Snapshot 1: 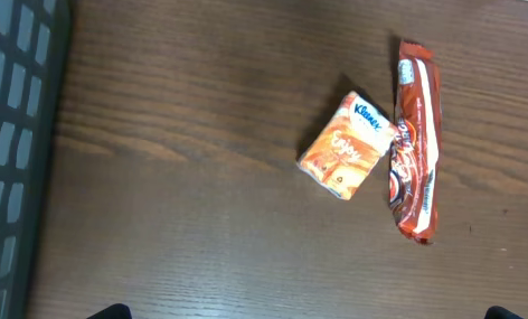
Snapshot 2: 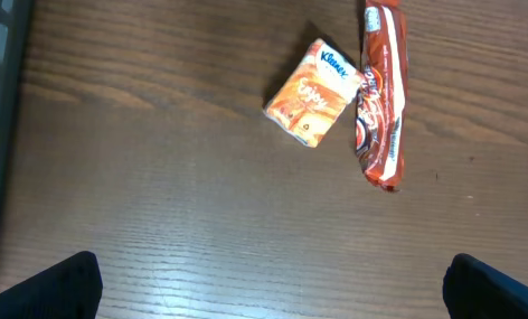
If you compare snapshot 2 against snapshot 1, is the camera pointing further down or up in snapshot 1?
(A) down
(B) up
(B)
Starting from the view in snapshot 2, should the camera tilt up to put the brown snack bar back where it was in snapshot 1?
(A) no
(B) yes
(B)
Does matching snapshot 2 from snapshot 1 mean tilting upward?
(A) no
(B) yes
(A)
